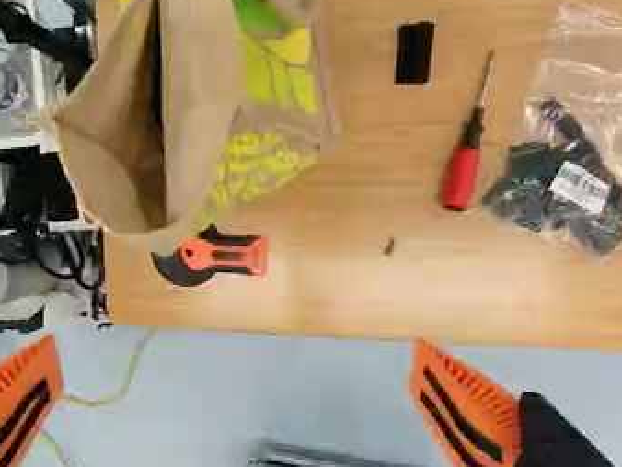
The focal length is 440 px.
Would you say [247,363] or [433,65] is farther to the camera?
[247,363]

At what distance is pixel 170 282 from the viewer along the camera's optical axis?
0.52m

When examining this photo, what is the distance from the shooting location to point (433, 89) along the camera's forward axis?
506mm

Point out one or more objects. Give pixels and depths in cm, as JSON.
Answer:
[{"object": "screwdriver", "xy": [466, 153], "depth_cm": 48.9}, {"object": "bag", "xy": [197, 35], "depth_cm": 24.7}, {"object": "cutter", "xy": [212, 258], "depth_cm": 50.0}]

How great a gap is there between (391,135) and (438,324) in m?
0.21

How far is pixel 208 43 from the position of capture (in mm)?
248

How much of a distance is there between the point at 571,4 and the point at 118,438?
137.9cm

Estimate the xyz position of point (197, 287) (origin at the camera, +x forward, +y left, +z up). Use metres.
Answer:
(0.525, 0.139, -0.067)

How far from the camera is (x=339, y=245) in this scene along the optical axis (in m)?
0.52

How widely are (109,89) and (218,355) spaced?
1.05 m

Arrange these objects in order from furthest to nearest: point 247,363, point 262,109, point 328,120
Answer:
point 247,363 > point 328,120 > point 262,109

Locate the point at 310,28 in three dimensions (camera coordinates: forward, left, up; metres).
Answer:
(0.466, 0.004, 0.206)

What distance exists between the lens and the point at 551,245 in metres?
0.52

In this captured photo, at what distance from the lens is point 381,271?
0.52 meters

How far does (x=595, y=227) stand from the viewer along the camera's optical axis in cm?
50.2

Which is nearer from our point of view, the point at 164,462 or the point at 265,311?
the point at 265,311

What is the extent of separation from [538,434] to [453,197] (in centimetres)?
38.6

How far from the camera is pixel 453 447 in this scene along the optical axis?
6.11 inches
